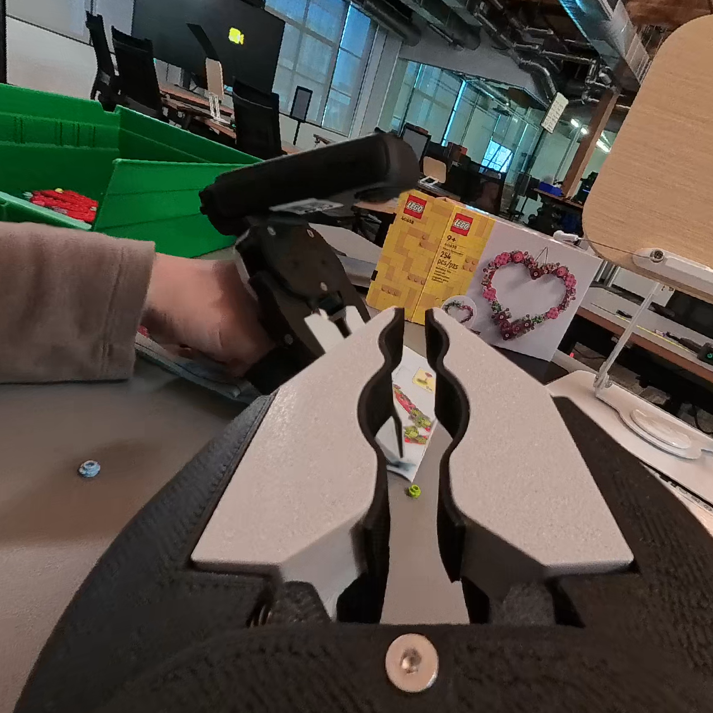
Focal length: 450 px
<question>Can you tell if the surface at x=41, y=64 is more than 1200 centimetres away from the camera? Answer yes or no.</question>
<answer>No.</answer>
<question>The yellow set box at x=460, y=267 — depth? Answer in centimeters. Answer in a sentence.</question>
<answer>The camera sees the yellow set box at x=460, y=267 at a depth of 49.4 centimetres.</answer>
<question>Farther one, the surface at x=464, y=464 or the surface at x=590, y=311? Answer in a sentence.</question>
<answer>Between the surface at x=464, y=464 and the surface at x=590, y=311, the greater distance from the camera belongs to the surface at x=590, y=311.</answer>
